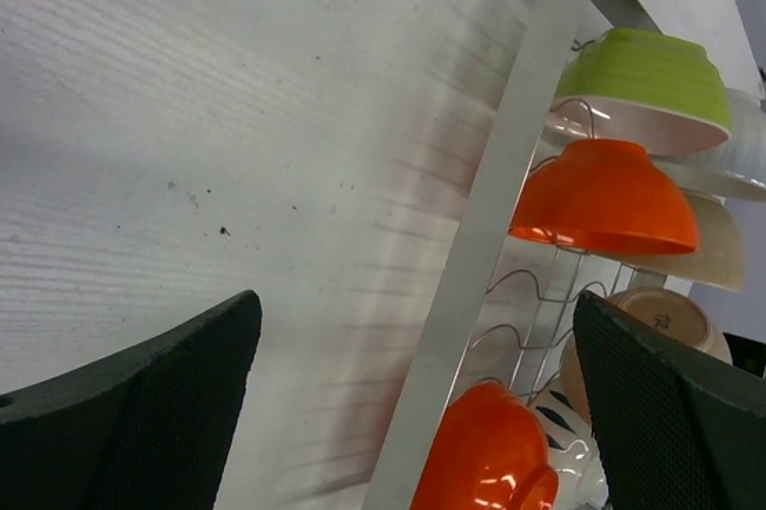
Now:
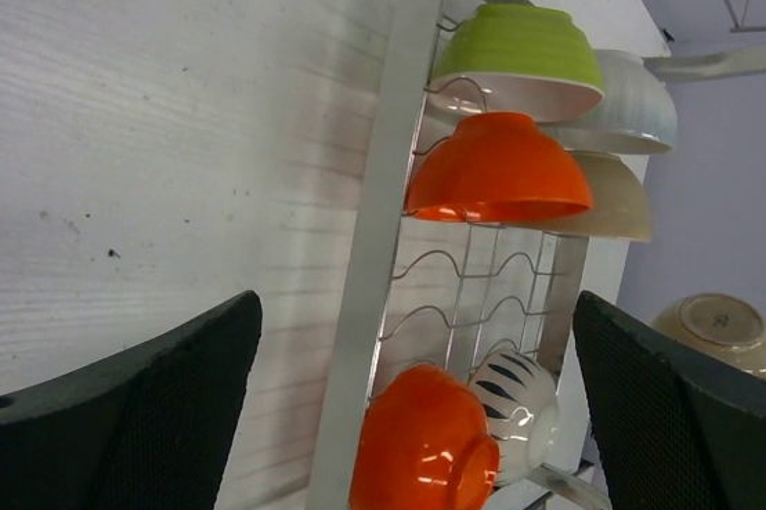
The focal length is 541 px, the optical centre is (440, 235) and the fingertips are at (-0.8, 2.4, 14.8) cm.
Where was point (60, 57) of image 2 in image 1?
[211, 33]
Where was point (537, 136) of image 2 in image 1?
[650, 169]
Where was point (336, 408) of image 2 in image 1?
[410, 415]
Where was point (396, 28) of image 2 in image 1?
[526, 41]
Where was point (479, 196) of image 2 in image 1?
[585, 224]
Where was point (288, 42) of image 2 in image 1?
[414, 41]
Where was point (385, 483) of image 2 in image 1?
[441, 497]
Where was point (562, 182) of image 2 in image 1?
[672, 221]
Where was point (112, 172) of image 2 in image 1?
[237, 151]
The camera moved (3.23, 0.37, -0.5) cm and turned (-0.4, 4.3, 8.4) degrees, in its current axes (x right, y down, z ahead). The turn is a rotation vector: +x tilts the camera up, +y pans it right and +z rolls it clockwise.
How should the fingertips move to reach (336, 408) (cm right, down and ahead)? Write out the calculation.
Same point in image 1: (410, 415)
Lens distortion: small
Corrected for the turn = (410, 415) rotated by (0.4, -4.3, -8.4) degrees = (396, 417)
Parallax in x = 396 − 336 = 60 px
Pixels from centre = 396 − 440 = -44 px
Depth = (focal length × move right − pixels from centre × move ahead) ÷ parallax = (541 × 3.23 − (-44) × (-0.5)) ÷ 60 = (1747.43 − 22) ÷ 60 = 1725.43 ÷ 60 = 28.8 cm
Right of the camera = (x − centre x) × depth ÷ focal length = (336 − 440) × 28.8 ÷ 541 = -5.5 cm
Down from the camera = (y − centre y) × depth ÷ focal length = (408 − 235) × 28.8 ÷ 541 = 9.2 cm
From the fingertips = (right, down, depth) − fingertips = (-5.5, 9.2, 28.8) − (-0.8, 2.4, 14.8) = (-4.7, 6.8, 14.0) cm
Between the fingers? no
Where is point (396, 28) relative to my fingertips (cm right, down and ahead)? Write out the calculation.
Same point in image 1: (526, 41)
Lens distortion: small
Corrected for the turn = (526, 41) rotated by (0.4, -4.3, -8.4) degrees = (456, 31)
Parallax in x = 456 − 396 = 60 px
Pixels from centre = 456 − 440 = 16 px
Depth = (focal length × move right − pixels from centre × move ahead) ÷ parallax = (541 × 3.23 − 16 × (-0.5)) ÷ 60 = (1747.43 − (-8)) ÷ 60 = 1755.43 ÷ 60 = 29.3 cm
Right of the camera = (x − centre x) × depth ÷ focal length = (396 − 440) × 29.3 ÷ 541 = -2.4 cm
Down from the camera = (y − centre y) × depth ÷ focal length = (28 − 235) × 29.3 ÷ 541 = -11.2 cm
From the fingertips = (right, down, depth) − fingertips = (-2.4, -11.2, 29.3) − (-0.8, 2.4, 14.8) = (-1.6, -13.6, 14.5) cm
Between the fingers? no
